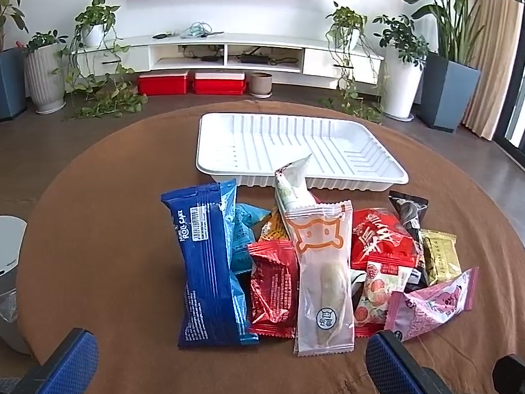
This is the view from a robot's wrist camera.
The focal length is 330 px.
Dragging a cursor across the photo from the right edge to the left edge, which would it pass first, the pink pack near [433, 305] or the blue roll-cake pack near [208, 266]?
The pink pack
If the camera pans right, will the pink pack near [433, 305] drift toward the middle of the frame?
Yes
